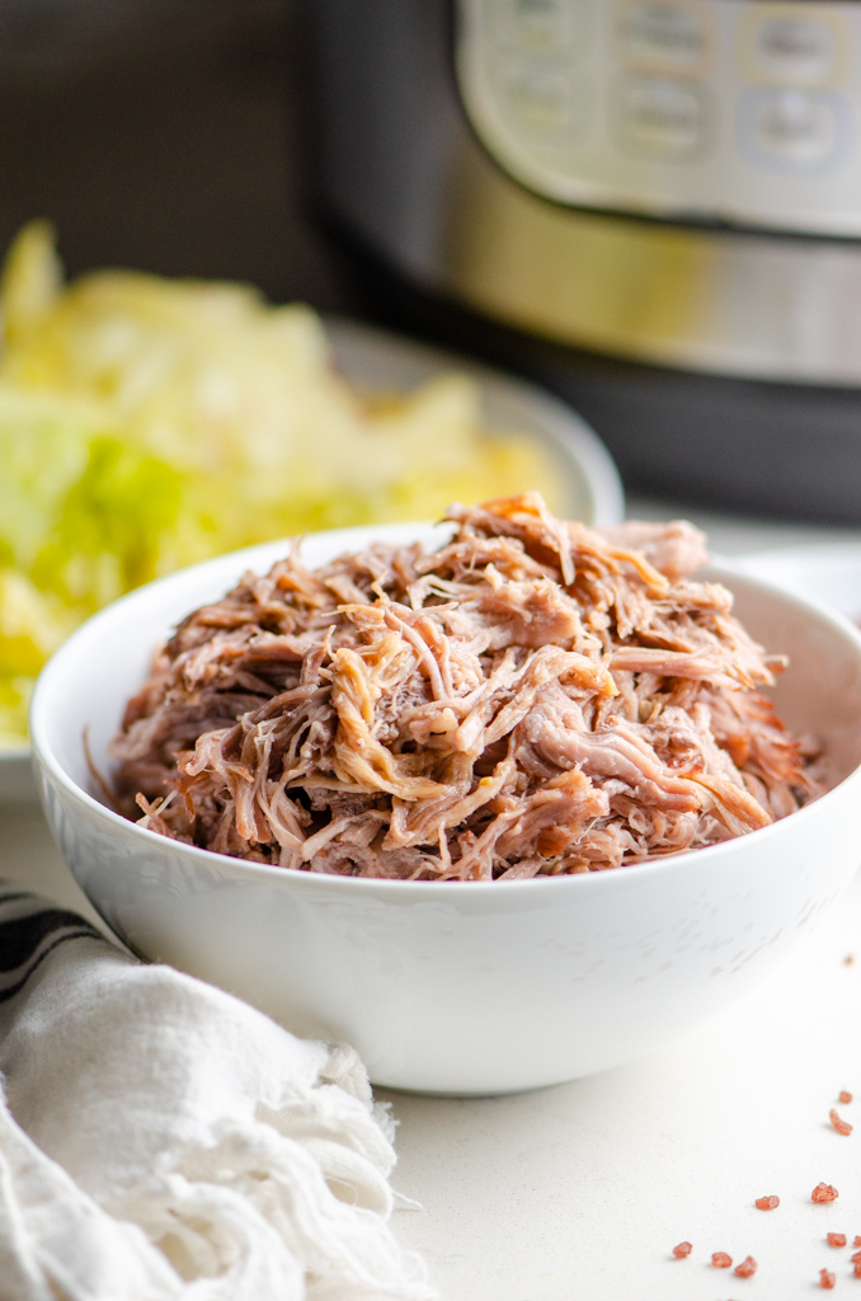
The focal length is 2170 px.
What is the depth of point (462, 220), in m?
0.638
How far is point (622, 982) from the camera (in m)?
0.395
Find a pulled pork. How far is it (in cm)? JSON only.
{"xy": [467, 708], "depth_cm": 40.0}
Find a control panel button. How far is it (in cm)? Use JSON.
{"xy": [794, 130], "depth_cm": 56.8}
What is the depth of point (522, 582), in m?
0.426
